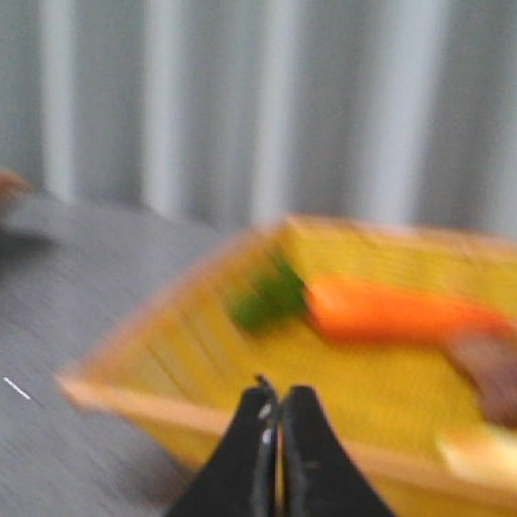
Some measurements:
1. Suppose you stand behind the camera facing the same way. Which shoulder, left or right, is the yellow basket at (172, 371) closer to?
left
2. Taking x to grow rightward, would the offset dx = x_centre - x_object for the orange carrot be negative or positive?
negative
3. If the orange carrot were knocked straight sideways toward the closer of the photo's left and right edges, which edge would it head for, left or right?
right
